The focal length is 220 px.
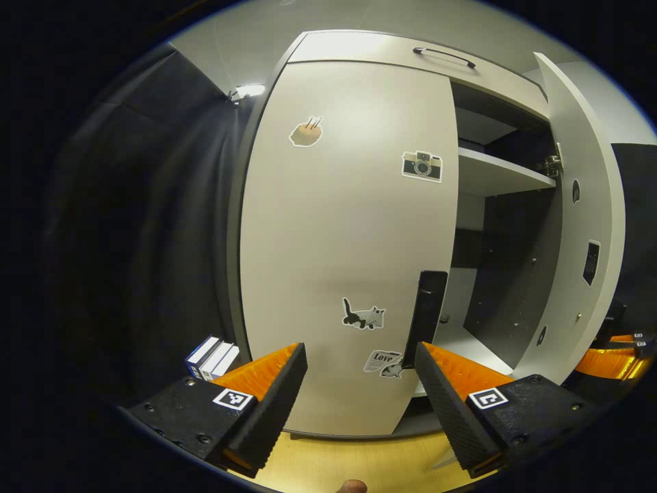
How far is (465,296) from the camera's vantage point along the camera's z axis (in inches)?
20.75

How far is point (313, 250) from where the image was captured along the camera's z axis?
0.786ft

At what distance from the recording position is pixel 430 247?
22.8cm

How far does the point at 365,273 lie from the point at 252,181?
6.99 inches

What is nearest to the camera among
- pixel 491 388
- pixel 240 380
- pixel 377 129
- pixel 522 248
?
pixel 491 388

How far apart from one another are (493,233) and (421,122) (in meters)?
0.406

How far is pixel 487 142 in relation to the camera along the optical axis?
1.371ft

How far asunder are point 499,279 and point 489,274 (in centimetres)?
4.6

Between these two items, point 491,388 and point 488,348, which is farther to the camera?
point 488,348

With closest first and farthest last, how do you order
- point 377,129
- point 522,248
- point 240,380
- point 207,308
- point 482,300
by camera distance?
point 240,380
point 377,129
point 522,248
point 482,300
point 207,308

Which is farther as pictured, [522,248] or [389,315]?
[522,248]

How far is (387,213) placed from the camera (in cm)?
22.9

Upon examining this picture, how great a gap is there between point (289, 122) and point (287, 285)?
0.222 metres

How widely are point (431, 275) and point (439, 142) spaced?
0.183 meters

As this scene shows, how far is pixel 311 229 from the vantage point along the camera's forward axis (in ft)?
0.779

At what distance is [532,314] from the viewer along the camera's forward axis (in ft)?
0.857

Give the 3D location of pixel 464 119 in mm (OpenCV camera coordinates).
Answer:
(288, -331, 341)

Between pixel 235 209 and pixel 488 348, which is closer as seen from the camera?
pixel 235 209

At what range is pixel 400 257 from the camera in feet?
0.762

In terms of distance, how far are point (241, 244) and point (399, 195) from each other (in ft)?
0.627

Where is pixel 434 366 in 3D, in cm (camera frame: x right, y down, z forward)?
(5.8, 7.9, 9.7)

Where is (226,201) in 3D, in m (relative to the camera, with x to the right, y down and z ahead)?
(-0.446, -0.215, 0.854)

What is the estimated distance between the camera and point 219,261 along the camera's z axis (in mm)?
864
